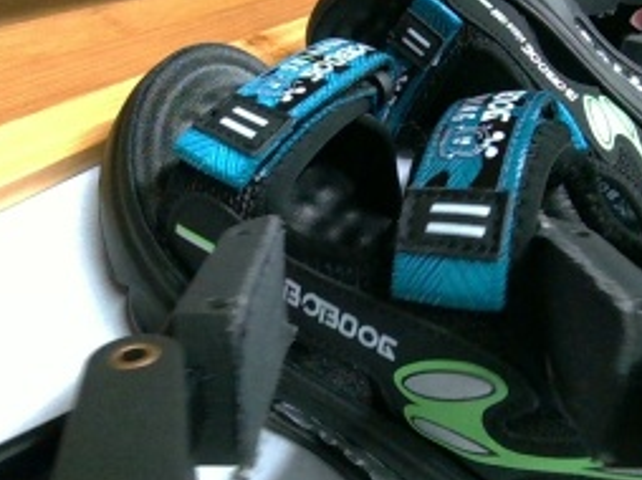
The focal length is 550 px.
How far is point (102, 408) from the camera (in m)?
0.06
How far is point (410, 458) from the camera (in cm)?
12.7
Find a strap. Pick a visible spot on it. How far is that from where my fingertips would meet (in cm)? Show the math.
Where the fingertips would meet: at (403, 259), depth ≈ 11.4 cm
Strap: at (491, 152), depth ≈ 11.1 cm
Forward = object depth − fingertip depth = 11.1 − 11.4 = -0.3 cm
Right of the fingertips ≈ 1.8 cm
Down from the fingertips ≈ -2.2 cm
Total distance = √(forward² + right² + down²) = √((-0.3)² + 1.8² + (-2.2)²) = 2.9 cm
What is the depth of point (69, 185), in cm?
16.2
